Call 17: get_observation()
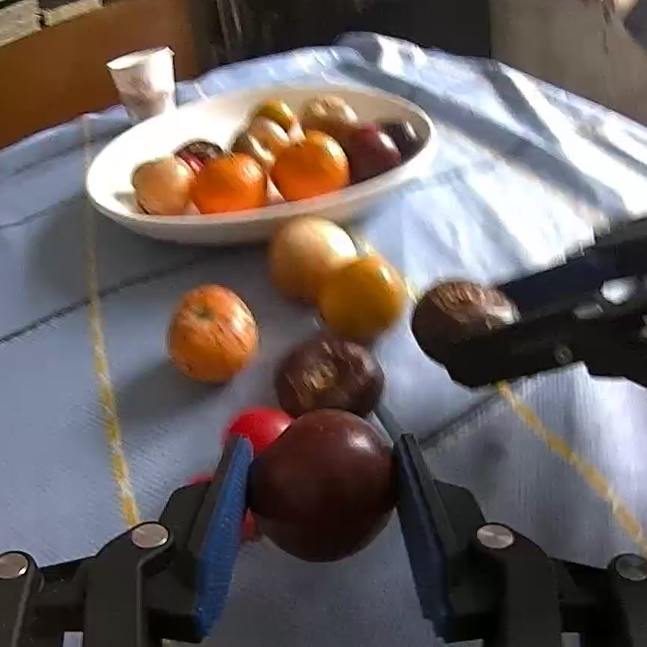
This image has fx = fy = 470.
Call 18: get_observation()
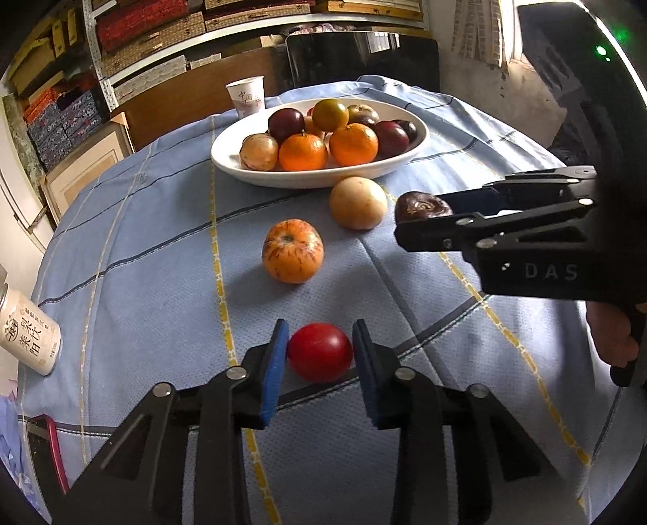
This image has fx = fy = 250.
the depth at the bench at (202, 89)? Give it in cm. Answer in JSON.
{"result_cm": 88.8}
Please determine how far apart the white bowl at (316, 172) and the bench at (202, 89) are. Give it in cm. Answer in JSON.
{"result_cm": 120.9}
